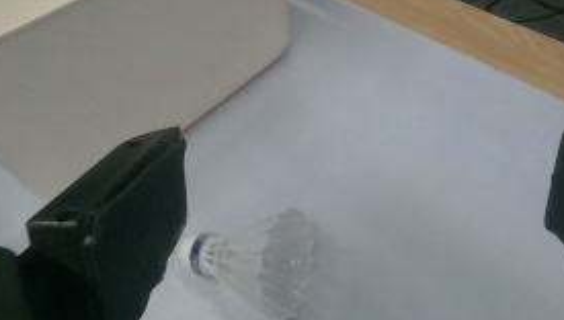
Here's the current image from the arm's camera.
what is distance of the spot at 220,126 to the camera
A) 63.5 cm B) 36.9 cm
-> B)
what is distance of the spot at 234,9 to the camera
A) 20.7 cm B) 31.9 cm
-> B)
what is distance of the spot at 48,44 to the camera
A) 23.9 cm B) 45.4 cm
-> A)
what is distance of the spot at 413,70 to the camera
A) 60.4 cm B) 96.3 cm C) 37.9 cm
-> C)
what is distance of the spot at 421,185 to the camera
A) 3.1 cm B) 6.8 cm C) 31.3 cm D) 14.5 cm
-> C)
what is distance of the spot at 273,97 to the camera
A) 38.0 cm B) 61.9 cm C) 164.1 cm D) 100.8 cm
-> A)
